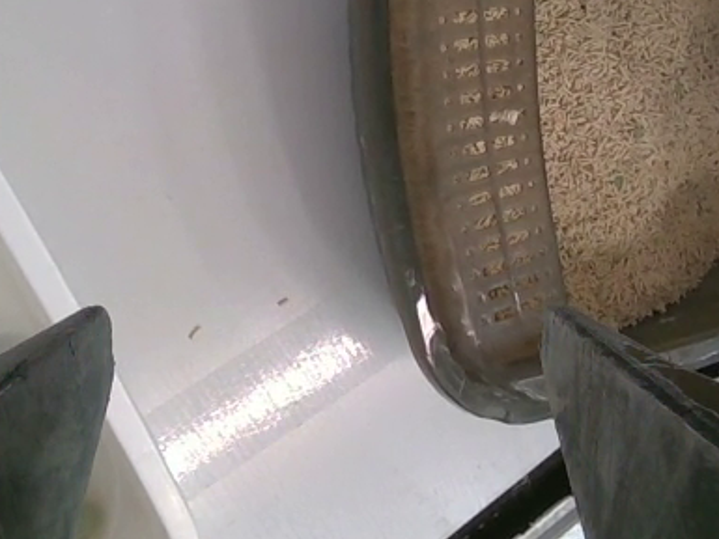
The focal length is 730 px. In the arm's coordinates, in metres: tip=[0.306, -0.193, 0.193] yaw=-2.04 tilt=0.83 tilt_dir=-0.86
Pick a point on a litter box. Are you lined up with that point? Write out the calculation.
Litter box: at (387, 122)
Where the gripper would land if it went straight down: (170, 230)
Error right in the picture: about 0.070 m
Error up in the picture: about 0.045 m
Picture right, in the arm's axes = (cos(yaw), sin(yaw)) = (cos(-2.04), sin(-2.04)) = (-0.452, -0.892)
Picture up, in the arm's axes = (-sin(yaw), cos(yaw)) = (0.892, -0.452)
Move = error right * picture right + error up * picture up = 0.070 * (-0.452, -0.892) + 0.045 * (0.892, -0.452) = (0.009, -0.083) m
New position = tip + move = (0.306, -0.193) + (0.009, -0.083) = (0.315, -0.276) m
Length of the move = sqrt(0.009^2 + (-0.083)^2) = 0.083 m
Lined up (within 0.02 m)? 0.083 >= 0.02, so no
